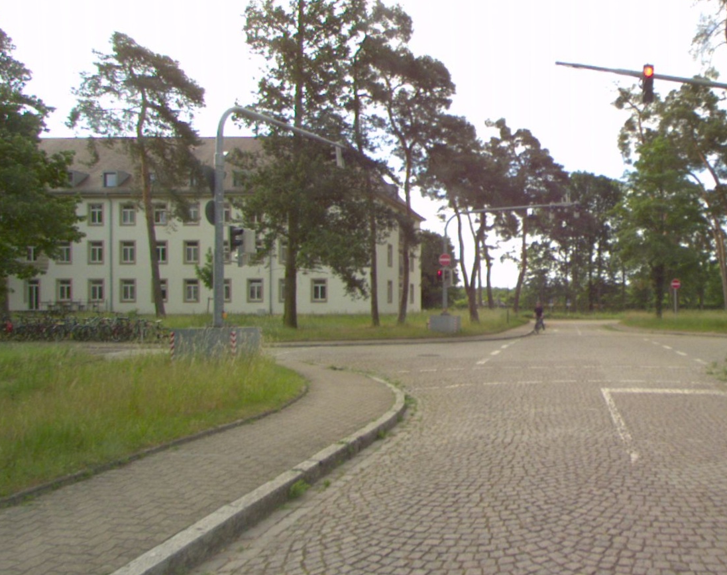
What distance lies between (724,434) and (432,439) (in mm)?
3852

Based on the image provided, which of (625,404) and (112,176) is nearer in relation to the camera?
(625,404)

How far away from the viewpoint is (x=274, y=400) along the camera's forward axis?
10.3 m

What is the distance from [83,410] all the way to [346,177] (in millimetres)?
22111

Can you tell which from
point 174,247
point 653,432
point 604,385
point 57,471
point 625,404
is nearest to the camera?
point 57,471

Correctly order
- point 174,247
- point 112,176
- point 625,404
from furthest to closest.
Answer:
point 112,176 → point 174,247 → point 625,404

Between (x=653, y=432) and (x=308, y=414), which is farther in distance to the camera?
(x=308, y=414)

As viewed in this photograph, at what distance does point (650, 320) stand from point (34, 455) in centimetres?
4066

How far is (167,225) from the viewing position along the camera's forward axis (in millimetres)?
63836

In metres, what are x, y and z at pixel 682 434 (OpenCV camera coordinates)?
(4.02, 1.89, 6.85)

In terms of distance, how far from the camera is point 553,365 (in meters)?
15.9

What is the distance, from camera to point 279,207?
30421 mm

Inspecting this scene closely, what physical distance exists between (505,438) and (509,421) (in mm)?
1134

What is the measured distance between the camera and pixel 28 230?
33539 millimetres

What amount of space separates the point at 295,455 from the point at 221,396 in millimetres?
2784

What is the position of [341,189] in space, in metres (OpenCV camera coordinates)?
(-0.56, -4.55, 30.21)

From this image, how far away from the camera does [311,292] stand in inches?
2332

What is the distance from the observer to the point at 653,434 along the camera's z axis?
690 cm

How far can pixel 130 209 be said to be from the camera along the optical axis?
65185 mm

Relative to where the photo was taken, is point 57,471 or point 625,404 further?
point 625,404

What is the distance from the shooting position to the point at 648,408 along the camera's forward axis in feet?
28.6

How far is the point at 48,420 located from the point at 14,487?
2845 millimetres

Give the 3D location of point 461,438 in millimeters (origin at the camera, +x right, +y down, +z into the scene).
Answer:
(1312, 1973, 7860)
